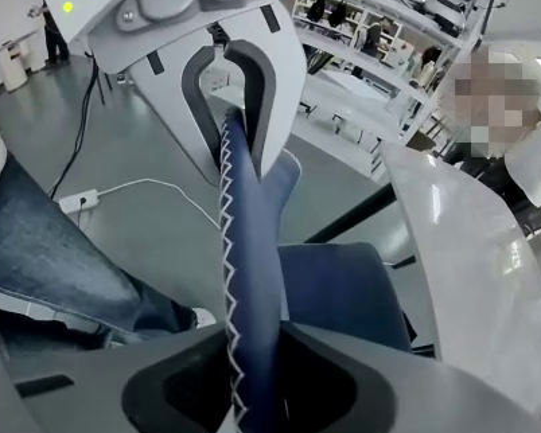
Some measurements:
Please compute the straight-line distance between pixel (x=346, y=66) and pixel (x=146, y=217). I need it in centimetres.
~629cm.
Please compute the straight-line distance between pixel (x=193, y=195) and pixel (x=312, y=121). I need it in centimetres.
~187cm.
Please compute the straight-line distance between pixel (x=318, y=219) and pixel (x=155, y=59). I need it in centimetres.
~125cm.
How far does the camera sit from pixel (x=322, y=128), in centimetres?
~231cm.
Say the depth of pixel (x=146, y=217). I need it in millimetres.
~1021mm.
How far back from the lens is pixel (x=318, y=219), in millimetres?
~1277mm.
